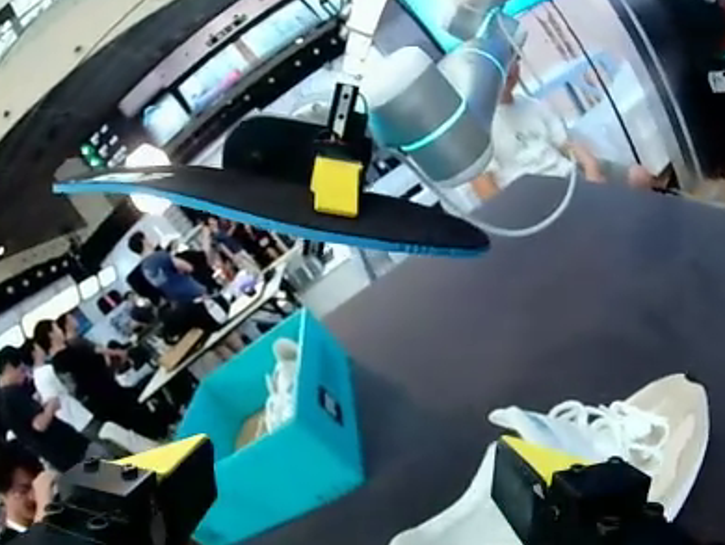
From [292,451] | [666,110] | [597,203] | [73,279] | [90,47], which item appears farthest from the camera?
[73,279]

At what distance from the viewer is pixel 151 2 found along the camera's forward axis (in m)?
3.905

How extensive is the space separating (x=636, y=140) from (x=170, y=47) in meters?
5.975

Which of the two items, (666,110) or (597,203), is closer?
(597,203)

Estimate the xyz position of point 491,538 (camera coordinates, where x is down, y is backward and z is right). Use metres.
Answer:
(0.195, -0.232, 0.097)

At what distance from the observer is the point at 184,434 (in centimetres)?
62.3

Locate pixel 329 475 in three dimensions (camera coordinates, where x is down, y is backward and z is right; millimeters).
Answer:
(254, -447, -40)

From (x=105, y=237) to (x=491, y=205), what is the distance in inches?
266.65

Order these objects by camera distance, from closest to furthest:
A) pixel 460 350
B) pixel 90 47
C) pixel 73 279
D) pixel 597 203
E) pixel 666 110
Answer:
pixel 460 350 → pixel 597 203 → pixel 666 110 → pixel 90 47 → pixel 73 279

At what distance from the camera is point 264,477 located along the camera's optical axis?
1.431 ft

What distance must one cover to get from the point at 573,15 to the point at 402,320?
94.24 inches

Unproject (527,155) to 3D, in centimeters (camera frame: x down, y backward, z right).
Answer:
(-44.9, -135.7, 62.2)

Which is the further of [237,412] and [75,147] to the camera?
[75,147]

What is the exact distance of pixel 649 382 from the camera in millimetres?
309

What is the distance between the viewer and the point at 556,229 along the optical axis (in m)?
0.675

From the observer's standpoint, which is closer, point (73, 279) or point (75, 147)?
point (75, 147)

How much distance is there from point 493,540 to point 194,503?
0.245 metres

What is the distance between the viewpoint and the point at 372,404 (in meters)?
0.596

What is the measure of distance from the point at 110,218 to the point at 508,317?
22.654ft

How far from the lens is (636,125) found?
1.531m

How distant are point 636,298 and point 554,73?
226.5 cm

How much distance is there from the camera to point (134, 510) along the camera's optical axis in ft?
0.188

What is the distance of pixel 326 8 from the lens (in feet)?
17.392
